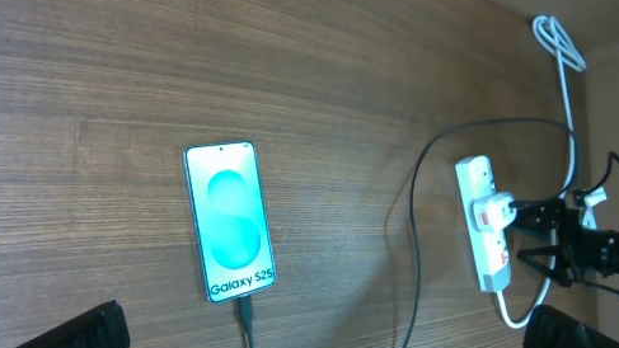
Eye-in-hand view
Where along the depth axis is the point at (399,111), counting from the camera? About 53.4cm
Which is the far one, the point at (125,53) or the point at (378,263)? The point at (378,263)
i need the depth for the point at (93,287) About 33.1cm
